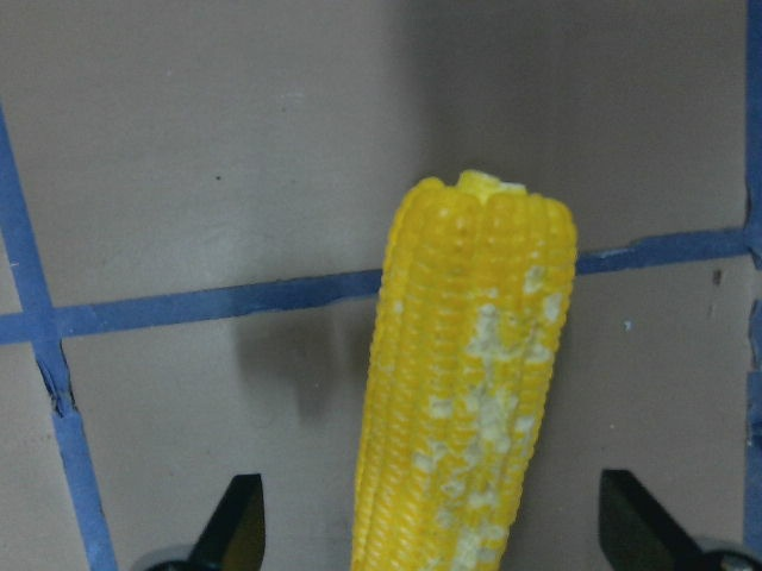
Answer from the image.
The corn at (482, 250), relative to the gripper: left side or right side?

right

